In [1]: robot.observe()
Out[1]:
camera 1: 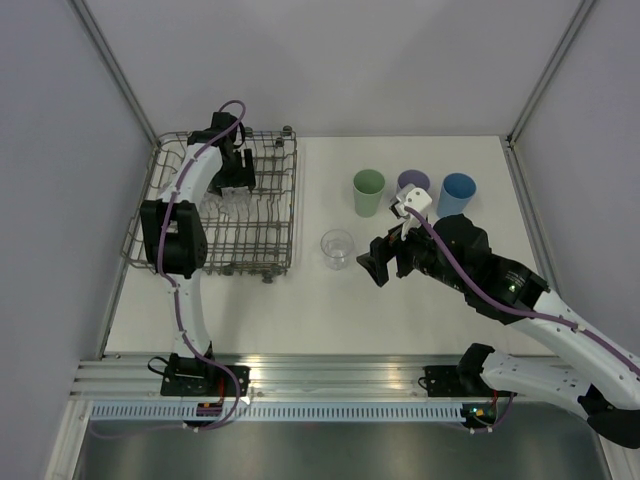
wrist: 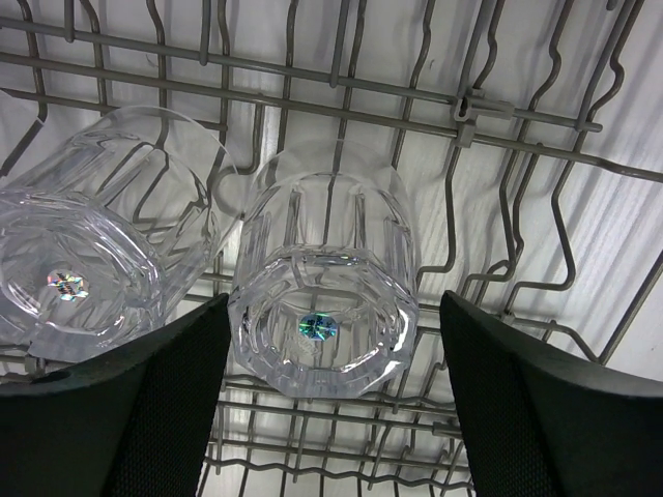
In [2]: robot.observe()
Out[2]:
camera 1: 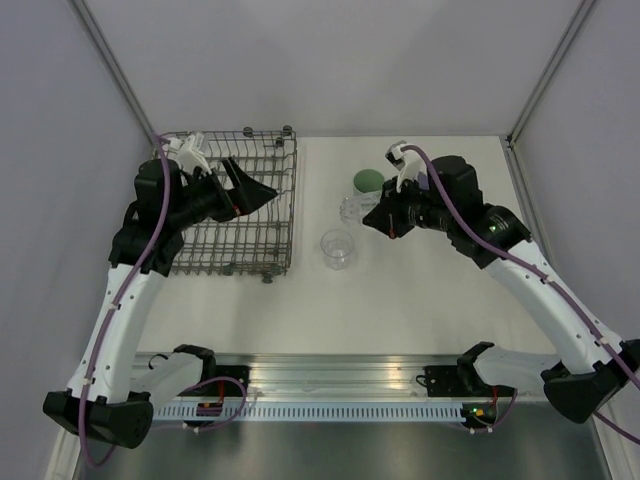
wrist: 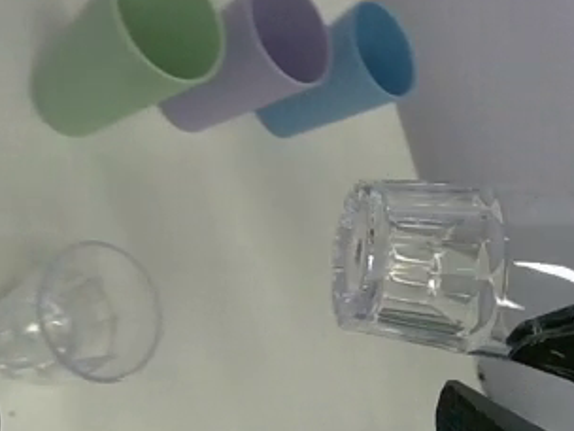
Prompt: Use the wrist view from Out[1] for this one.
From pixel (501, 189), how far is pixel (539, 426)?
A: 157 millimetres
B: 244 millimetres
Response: A

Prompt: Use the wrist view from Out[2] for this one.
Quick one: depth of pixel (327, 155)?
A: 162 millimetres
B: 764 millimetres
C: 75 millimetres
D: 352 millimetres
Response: B

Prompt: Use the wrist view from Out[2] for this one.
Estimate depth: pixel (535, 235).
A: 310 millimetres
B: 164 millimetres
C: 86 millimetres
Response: A

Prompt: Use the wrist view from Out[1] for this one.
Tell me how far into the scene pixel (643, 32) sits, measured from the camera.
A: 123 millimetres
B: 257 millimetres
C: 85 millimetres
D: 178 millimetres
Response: D

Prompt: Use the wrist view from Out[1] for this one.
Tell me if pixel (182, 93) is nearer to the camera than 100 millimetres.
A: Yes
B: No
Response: B

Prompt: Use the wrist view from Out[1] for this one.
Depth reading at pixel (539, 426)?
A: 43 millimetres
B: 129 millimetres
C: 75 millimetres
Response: C

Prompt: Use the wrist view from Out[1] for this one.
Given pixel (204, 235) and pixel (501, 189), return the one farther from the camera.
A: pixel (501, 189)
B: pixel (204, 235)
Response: A

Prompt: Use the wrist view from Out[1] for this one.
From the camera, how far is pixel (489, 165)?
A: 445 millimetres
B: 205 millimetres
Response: B

